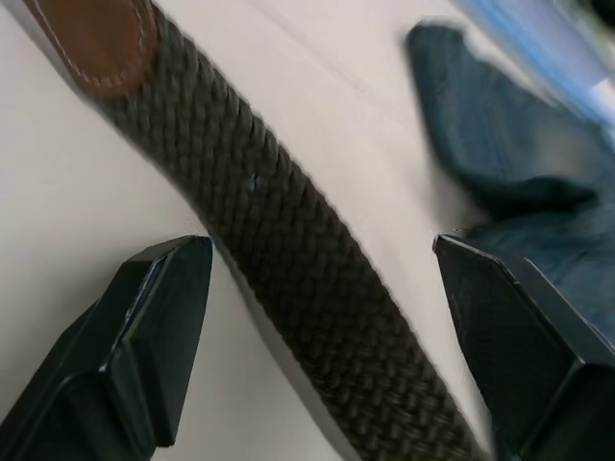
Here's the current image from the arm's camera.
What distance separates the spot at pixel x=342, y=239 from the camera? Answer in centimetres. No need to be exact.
That's 10 centimetres.
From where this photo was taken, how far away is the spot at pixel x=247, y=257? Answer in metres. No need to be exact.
Roughly 0.11 metres from the viewpoint.
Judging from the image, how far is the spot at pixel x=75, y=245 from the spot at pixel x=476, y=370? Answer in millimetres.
Approximately 91 millimetres.
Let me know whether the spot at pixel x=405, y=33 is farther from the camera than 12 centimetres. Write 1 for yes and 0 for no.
1
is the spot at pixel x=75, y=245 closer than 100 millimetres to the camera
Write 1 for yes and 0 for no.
1
